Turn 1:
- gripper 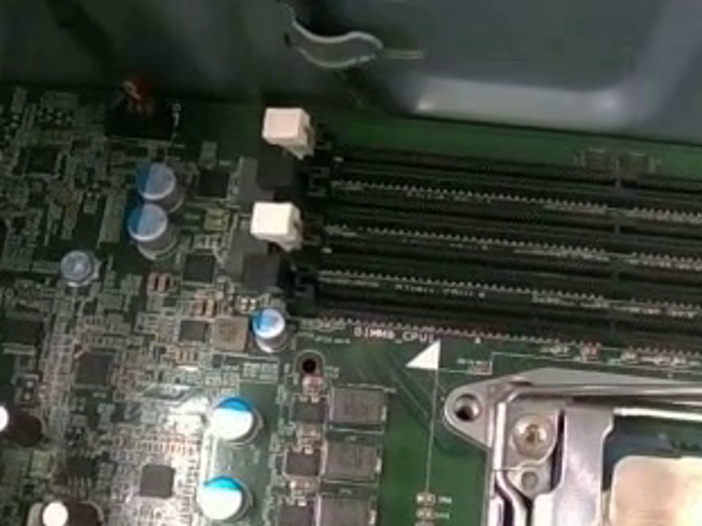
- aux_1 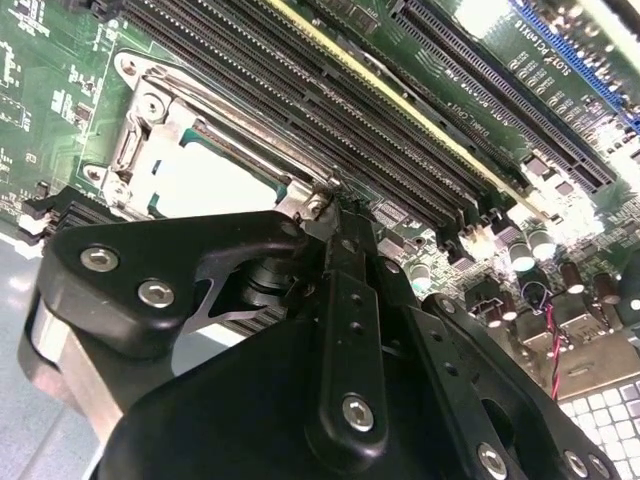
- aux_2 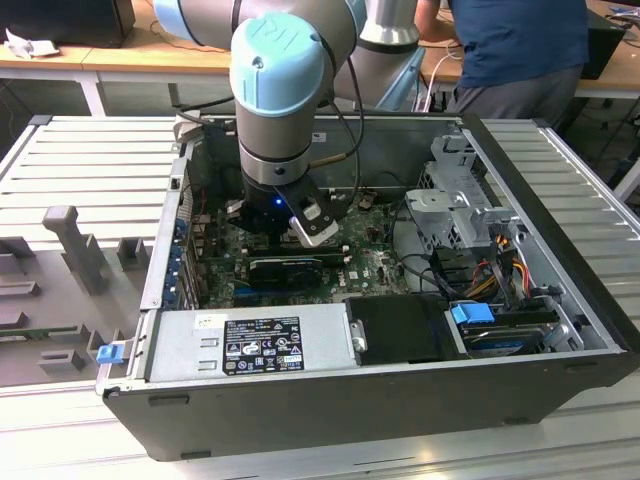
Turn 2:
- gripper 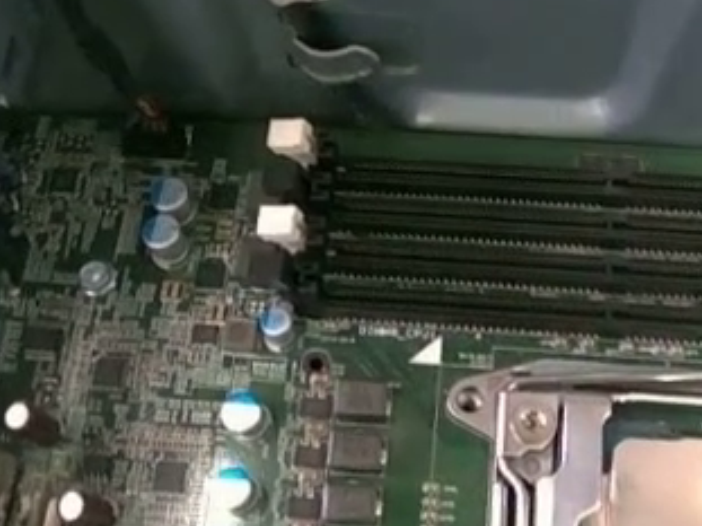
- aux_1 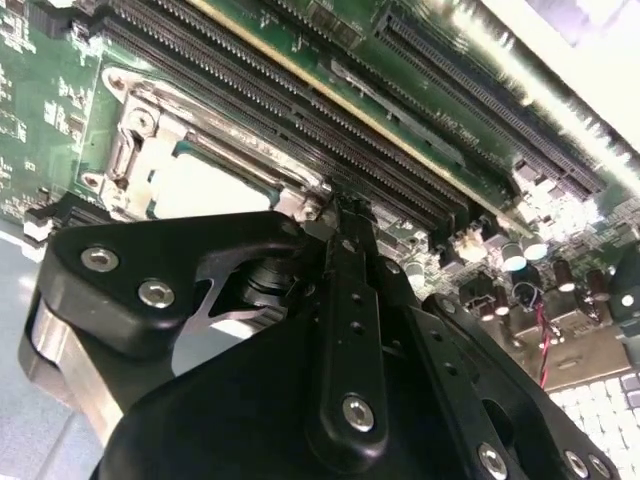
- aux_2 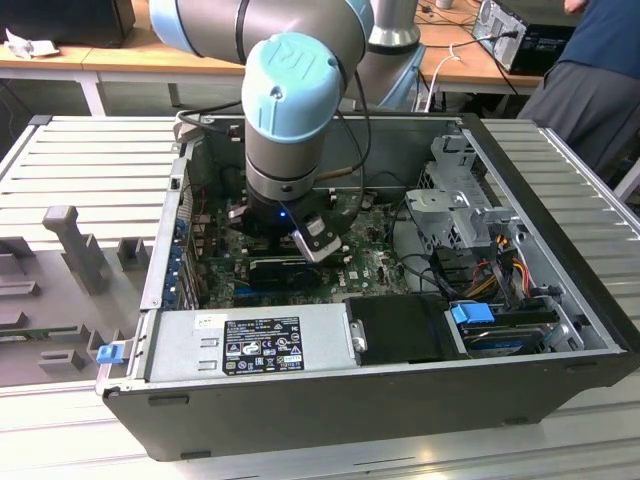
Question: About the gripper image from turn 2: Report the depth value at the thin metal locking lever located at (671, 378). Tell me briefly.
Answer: About 17.5 centimetres from the camera.

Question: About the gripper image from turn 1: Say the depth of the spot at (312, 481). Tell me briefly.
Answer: About 17.1 centimetres.

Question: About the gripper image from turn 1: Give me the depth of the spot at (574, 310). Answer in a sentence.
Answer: I'd estimate 17.8 centimetres.

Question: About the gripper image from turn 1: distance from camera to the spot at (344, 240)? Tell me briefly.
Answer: 18.3 centimetres or so.

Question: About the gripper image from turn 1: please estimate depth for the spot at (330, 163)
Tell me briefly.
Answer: Around 18.6 centimetres.

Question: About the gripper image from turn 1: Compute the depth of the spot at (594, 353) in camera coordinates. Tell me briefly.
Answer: Close to 17.7 centimetres.

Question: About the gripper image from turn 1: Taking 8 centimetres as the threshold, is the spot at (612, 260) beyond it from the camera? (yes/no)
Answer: yes

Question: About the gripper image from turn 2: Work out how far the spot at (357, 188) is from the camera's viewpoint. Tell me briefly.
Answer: Depth: 19.9 centimetres.

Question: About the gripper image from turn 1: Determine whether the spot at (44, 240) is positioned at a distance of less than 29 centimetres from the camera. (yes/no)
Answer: yes

